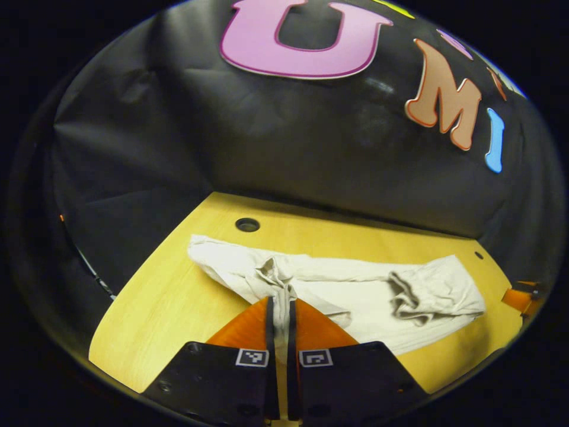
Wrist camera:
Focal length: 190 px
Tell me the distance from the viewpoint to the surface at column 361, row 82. 9.2 inches
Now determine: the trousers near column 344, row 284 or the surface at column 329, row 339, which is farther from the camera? the trousers near column 344, row 284
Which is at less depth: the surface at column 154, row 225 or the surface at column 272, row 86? the surface at column 272, row 86
